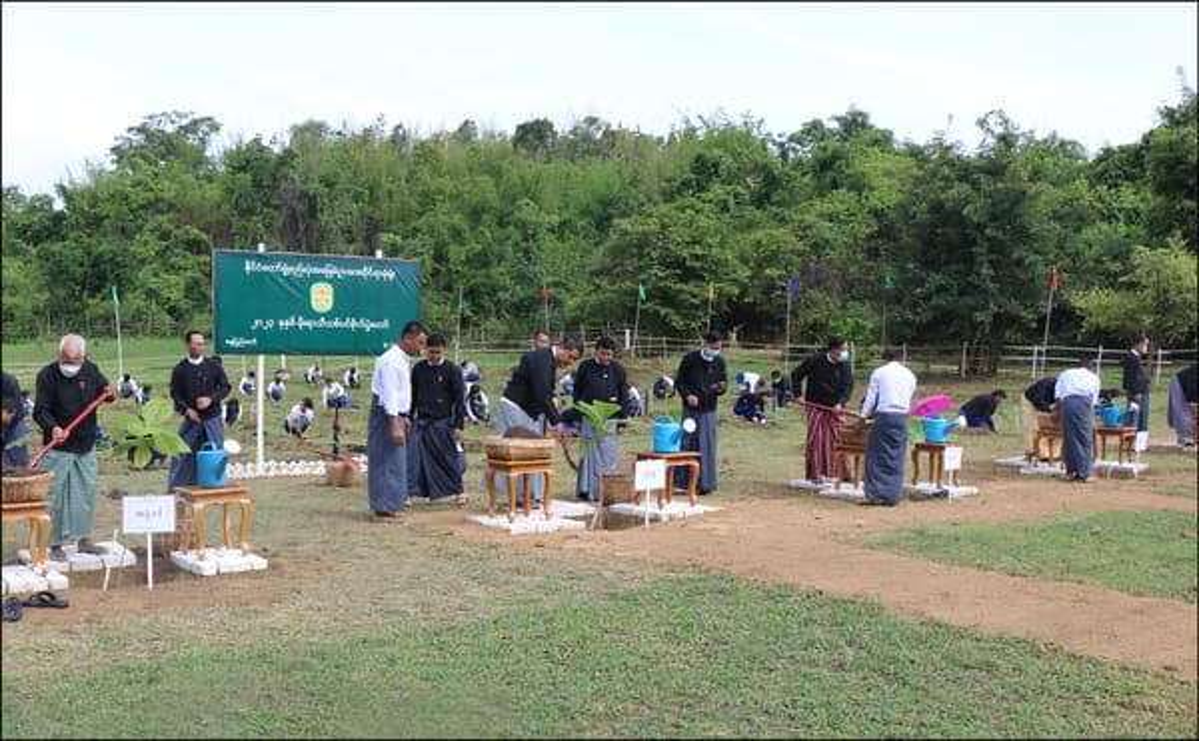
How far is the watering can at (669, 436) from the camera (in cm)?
996.9
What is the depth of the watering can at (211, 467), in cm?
728.9
